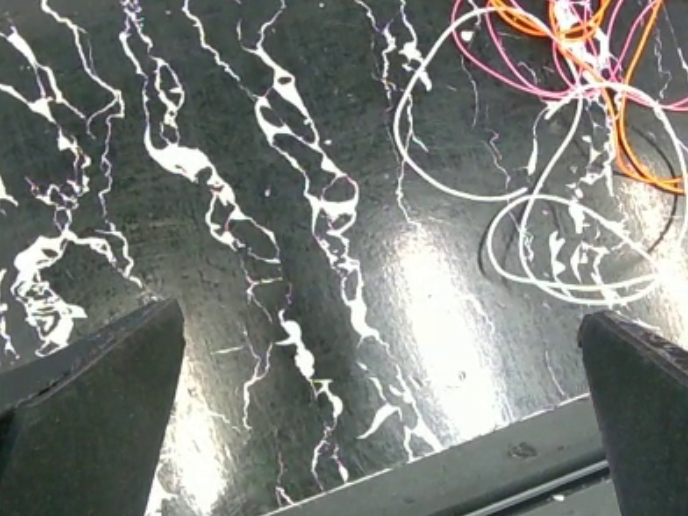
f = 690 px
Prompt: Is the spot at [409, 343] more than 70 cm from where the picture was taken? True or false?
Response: false

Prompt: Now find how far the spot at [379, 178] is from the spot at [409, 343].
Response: approx. 8 cm

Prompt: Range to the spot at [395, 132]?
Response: approx. 34 cm

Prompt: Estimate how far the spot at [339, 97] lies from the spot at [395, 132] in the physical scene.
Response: approx. 3 cm

